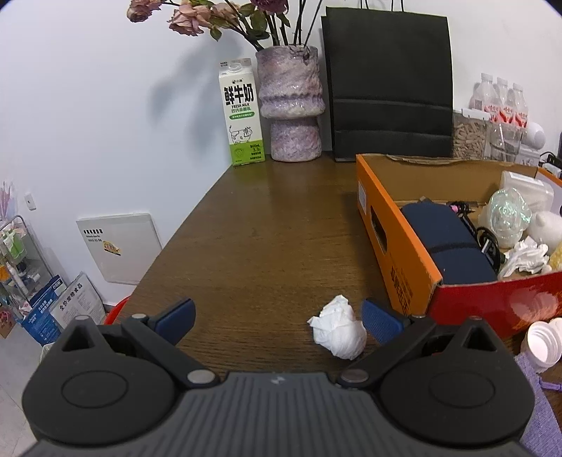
**Question:** Compute the norm of the vector from the milk carton at [241, 112] to the dark blue pouch at [445, 242].
**Answer:** 0.463 m.

**Question:** How distant is the crumpled white tissue at [338, 332] from the black paper bag at [389, 80]?
**Answer:** 0.477 m.

**Question:** In this image, which is closer: the crumpled white tissue at [338, 332] or the brown table at [266, 225]?
**Answer:** The crumpled white tissue.

**Question:** How far back from the lens is the dark blue pouch at [445, 242]?
**Answer:** 0.184 m.

**Question:** From the camera, how far is the milk carton at [241, 112]?
**Answer:** 0.501 m.

**Question:** I'm wondering how far the brown table at [266, 225] is from point [402, 229].
**Answer:** 0.195 m.

**Question:** If I drew a straight line from point [228, 243] to point [452, 112], how long would it be?
**Answer:** 0.511 m.

